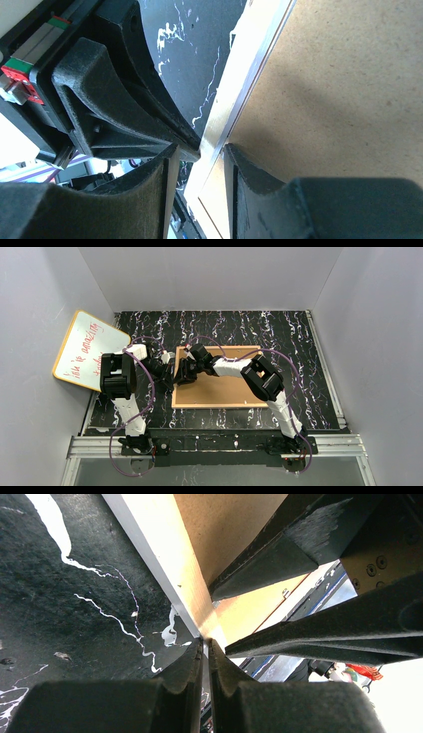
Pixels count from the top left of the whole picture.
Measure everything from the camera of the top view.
### Which way, and how far, should the hand shift sideways to be centered on the backing board located at 349,90? Say it as you would aloud.
right fifty-seven millimetres

### From where this photo was taken, how far away is the backing board located at 349,90? Say it as you would aloud.
seventy-seven millimetres

